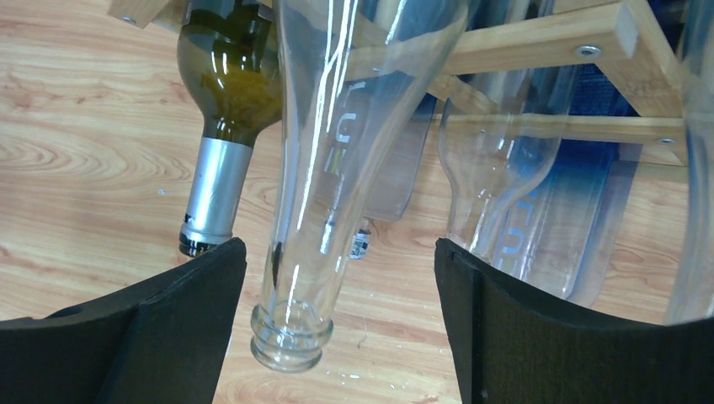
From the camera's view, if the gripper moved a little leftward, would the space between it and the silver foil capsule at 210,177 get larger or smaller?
smaller
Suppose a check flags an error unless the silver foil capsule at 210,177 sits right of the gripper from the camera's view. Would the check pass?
no
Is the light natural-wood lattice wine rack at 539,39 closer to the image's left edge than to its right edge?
no
